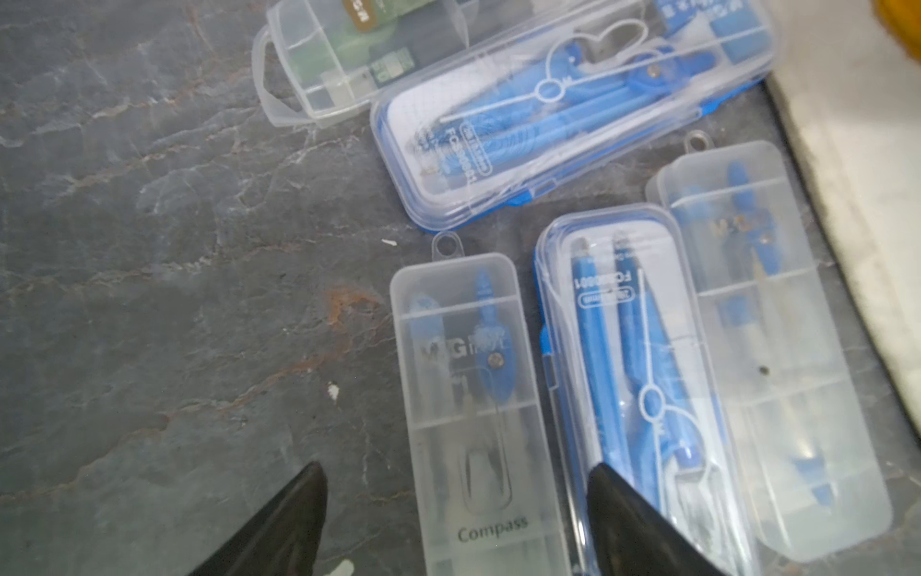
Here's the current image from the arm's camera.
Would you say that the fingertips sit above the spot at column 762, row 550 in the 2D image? Yes.
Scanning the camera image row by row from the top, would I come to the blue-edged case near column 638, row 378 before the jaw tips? Yes.
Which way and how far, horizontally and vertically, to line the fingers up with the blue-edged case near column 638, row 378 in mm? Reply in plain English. Needs 57 millimetres right and 18 millimetres up to point at the blue-edged case near column 638, row 378.
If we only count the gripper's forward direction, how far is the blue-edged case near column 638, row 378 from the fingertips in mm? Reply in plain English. The blue-edged case near column 638, row 378: 17 millimetres.
